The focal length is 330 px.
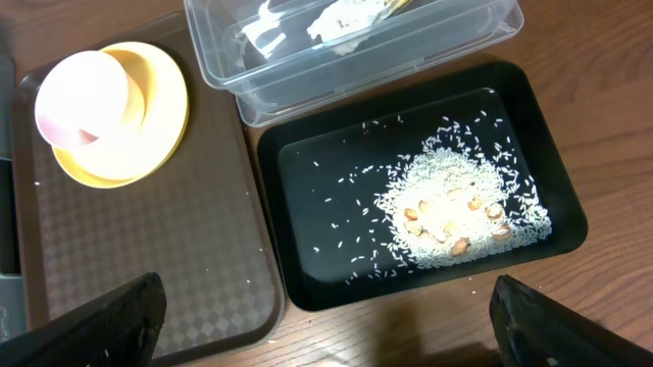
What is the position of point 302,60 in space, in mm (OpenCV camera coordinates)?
(-18, -107, 291)

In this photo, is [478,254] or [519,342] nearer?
[519,342]

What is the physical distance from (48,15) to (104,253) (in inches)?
14.04

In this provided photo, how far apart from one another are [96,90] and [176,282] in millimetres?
252

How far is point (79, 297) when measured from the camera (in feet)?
1.249

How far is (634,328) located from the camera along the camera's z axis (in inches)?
11.37

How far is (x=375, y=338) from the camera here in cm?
32.3

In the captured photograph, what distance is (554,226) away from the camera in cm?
31.1

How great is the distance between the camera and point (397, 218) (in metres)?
0.337

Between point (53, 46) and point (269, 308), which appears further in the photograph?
point (53, 46)

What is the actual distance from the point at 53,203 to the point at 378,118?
0.410 m

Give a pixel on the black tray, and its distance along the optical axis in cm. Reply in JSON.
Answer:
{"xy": [275, 204], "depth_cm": 35.1}

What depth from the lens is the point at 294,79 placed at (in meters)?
0.319

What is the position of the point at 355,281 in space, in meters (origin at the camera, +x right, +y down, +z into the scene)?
(0.032, 0.101, 0.334)

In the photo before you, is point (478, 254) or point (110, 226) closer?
point (478, 254)

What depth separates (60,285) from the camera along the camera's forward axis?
38.7 centimetres

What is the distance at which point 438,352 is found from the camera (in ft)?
1.022

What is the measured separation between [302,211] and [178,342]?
19.4cm
